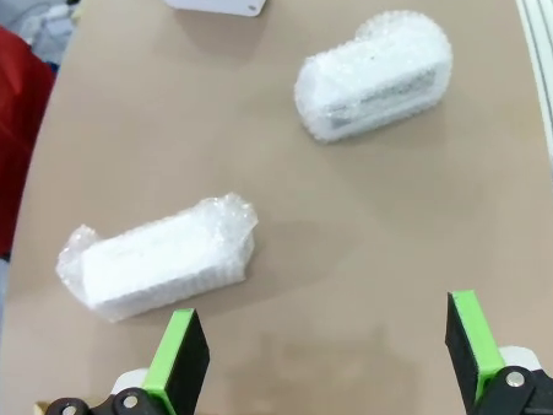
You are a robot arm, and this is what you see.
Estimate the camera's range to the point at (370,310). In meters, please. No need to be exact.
0.39 m
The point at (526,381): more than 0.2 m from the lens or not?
no
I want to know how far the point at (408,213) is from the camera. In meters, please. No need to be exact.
0.41 m
